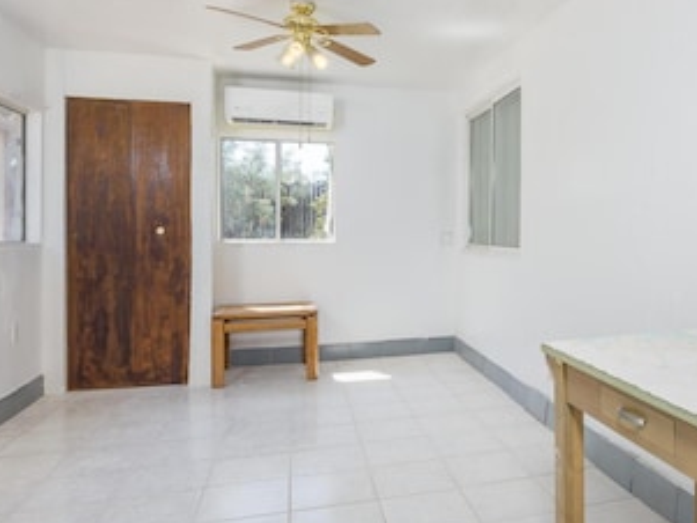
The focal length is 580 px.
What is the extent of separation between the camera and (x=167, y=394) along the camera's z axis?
4.77 meters

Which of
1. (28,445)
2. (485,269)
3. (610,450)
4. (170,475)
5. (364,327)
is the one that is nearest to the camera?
(610,450)

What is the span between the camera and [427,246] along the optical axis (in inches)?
219

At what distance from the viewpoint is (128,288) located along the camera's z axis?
4922mm

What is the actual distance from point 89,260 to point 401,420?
8.67 ft

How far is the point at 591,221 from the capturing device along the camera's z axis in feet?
8.95

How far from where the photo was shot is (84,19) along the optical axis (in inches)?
161

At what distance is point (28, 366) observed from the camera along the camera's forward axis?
4.69 metres

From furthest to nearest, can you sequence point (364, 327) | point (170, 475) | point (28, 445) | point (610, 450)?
point (364, 327) → point (28, 445) → point (170, 475) → point (610, 450)

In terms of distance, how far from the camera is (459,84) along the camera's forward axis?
5.12m

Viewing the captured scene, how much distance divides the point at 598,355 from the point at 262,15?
9.72ft

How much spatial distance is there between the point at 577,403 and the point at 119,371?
4068 mm

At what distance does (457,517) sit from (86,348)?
135 inches

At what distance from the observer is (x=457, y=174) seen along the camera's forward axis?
207 inches

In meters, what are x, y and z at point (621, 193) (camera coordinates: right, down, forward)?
(1.27, -0.31, 2.44)

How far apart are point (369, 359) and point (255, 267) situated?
1.30 meters

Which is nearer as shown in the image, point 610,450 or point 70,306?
point 610,450

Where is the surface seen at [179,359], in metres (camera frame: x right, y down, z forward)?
(-1.18, 0.74, 4.99)

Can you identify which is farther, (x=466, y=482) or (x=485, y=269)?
(x=485, y=269)

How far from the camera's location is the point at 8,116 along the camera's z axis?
454cm

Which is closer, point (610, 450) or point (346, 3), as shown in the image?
point (610, 450)

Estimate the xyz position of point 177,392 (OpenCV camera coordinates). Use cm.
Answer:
(-115, 95, 482)

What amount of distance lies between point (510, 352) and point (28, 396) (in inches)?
128
